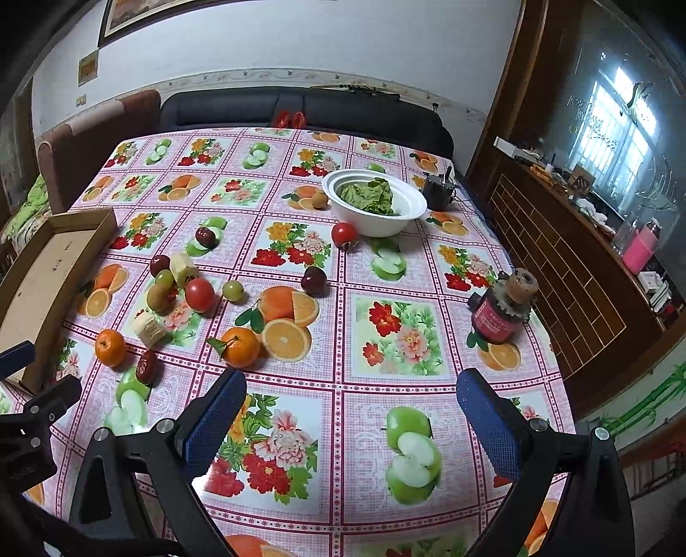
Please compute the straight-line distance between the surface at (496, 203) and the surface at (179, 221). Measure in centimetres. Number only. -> 135.7
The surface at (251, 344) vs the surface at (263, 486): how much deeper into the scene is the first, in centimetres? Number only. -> 5.6
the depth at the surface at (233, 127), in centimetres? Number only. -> 118.6
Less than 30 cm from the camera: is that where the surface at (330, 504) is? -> Yes.
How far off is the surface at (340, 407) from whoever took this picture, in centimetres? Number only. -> 20.5
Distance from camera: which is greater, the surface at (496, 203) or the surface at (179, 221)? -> surface at (496, 203)
